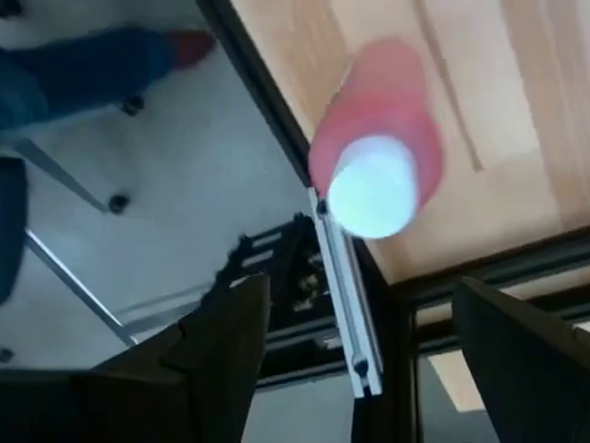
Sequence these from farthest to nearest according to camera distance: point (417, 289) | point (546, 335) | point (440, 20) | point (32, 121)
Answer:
1. point (32, 121)
2. point (417, 289)
3. point (440, 20)
4. point (546, 335)

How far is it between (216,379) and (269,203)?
3.874ft

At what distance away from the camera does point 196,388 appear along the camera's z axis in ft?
0.202

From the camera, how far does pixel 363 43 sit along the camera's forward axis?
24.4cm

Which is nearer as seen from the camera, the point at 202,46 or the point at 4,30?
the point at 202,46

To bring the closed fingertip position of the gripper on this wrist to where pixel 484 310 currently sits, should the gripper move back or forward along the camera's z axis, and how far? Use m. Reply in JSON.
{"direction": "back", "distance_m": 0.023}

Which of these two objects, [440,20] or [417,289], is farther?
[417,289]

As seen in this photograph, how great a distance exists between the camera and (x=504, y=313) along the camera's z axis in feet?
0.255

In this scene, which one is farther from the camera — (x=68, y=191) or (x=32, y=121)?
(x=68, y=191)

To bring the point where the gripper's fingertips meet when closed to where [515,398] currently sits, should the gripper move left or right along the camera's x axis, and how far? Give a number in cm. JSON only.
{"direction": "right", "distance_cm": 2.4}

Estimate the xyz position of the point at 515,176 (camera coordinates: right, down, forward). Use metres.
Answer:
(0.152, -0.031, 0.264)

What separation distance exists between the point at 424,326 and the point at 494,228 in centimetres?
10.8

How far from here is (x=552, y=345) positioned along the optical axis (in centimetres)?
6.4

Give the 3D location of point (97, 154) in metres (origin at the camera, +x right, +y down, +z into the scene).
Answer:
(-0.617, -0.210, 1.304)

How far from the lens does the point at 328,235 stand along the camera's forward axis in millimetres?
294

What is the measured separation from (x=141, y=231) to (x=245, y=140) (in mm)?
552

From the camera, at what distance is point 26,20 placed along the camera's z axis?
1119 mm

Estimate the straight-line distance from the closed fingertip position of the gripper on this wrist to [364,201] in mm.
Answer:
29

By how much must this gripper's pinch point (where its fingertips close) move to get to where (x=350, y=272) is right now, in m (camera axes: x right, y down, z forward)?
(0.020, 0.016, 0.169)

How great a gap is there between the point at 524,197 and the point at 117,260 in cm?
153.0

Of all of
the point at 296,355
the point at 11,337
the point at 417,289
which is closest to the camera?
the point at 417,289

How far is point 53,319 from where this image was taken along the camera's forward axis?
1.851 metres

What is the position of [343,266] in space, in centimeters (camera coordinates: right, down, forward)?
(3.5, 3.2, 28.0)

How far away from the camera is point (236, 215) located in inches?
51.16

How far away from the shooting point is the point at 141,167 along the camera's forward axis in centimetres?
129.2

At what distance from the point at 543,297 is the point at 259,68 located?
0.888 feet

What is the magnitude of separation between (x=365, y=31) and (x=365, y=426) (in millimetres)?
242
